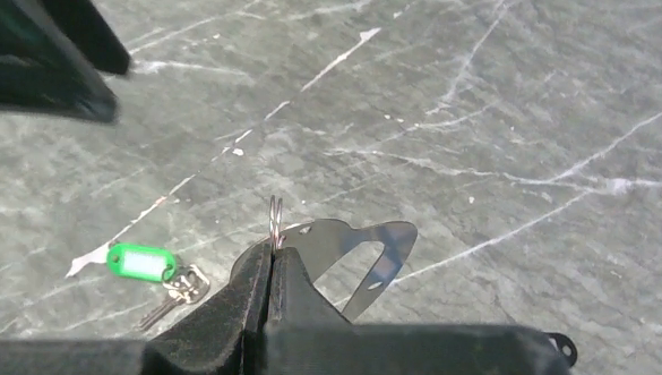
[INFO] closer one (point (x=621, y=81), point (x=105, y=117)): Point (x=105, y=117).
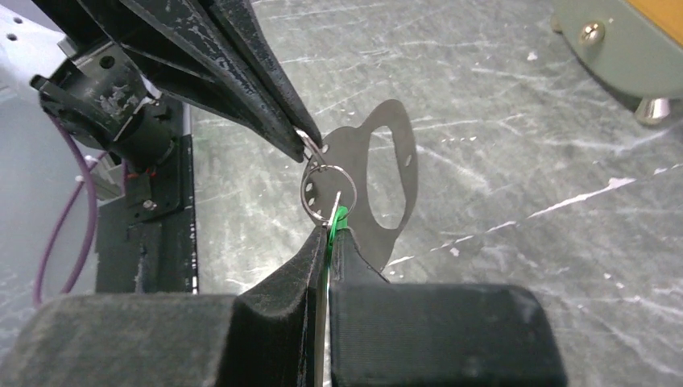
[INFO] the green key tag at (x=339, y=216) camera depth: 0.14 m.
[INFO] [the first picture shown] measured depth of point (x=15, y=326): 0.31 m.
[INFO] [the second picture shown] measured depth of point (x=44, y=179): 0.49 m.
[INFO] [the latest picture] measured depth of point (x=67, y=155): 0.50 m.
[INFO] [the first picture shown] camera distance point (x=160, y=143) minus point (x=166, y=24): -0.06 m.
